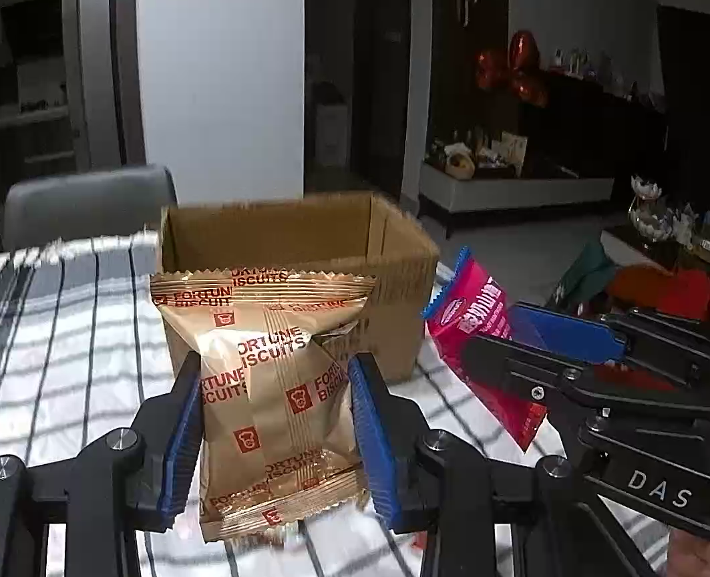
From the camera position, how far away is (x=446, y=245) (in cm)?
241.8

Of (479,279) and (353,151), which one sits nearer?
(479,279)

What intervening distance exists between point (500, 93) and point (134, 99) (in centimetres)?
230.0

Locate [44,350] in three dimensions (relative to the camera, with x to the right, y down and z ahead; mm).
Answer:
(-359, 81, 379)

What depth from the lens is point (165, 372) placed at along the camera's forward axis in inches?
15.35

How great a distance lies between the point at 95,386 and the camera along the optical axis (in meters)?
0.35

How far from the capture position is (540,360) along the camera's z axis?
0.13 meters

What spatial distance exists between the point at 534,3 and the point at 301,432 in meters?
3.34

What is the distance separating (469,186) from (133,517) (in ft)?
8.17

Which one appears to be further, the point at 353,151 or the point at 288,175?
the point at 353,151

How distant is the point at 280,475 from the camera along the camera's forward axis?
10.6 centimetres

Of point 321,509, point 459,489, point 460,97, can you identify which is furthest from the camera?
point 460,97

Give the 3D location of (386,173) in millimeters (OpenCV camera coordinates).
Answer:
(264, -896, 3144)

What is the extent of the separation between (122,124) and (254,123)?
1.566 feet

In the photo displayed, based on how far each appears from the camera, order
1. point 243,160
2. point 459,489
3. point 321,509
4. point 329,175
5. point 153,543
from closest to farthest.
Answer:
1. point 459,489
2. point 321,509
3. point 153,543
4. point 243,160
5. point 329,175

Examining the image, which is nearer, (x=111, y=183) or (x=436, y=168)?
(x=111, y=183)

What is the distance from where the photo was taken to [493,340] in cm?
14.5

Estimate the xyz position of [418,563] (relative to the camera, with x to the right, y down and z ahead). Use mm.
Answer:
(56, 201, 252)

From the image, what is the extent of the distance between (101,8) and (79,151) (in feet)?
1.99

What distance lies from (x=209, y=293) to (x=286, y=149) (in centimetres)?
146.0

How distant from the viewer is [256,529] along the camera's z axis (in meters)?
0.11

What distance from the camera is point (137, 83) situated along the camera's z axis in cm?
110.4

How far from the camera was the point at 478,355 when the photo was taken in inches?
5.79
